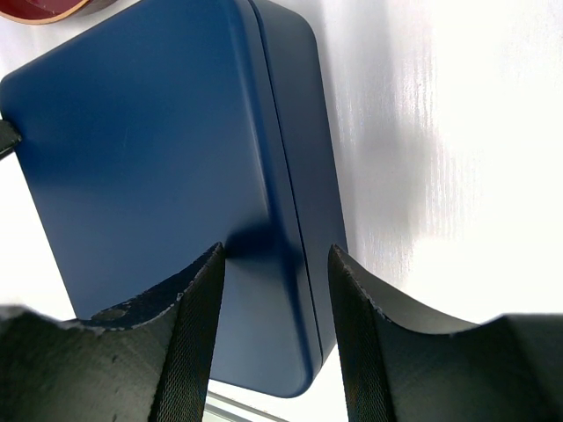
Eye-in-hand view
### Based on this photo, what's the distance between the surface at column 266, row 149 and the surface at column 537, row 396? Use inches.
Close to 4 inches.

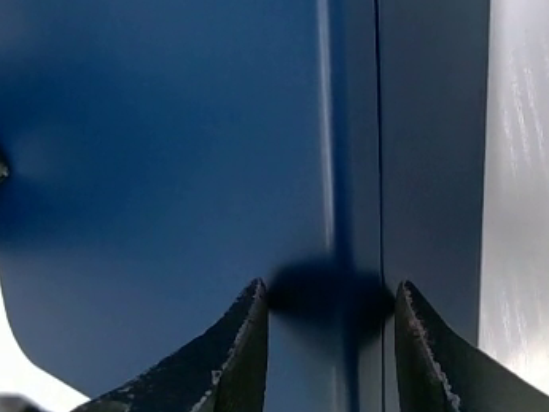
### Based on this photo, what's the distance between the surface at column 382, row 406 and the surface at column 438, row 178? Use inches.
Close to 2 inches.

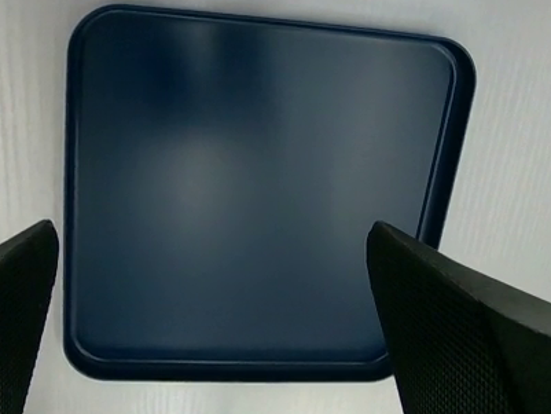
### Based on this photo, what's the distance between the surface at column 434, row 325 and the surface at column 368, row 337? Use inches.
Close to 8 inches.

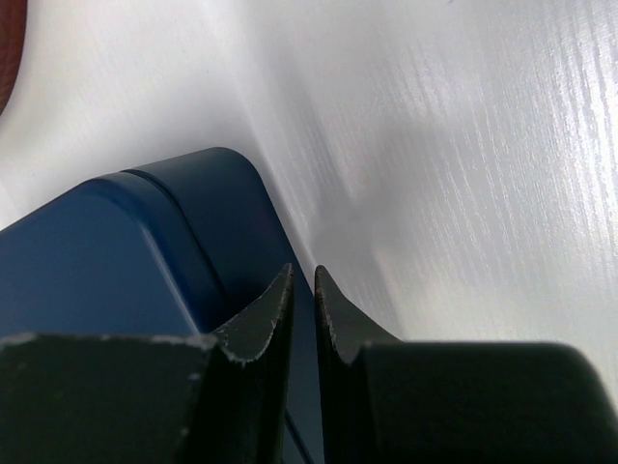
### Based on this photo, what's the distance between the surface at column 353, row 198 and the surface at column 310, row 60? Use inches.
Close to 2 inches.

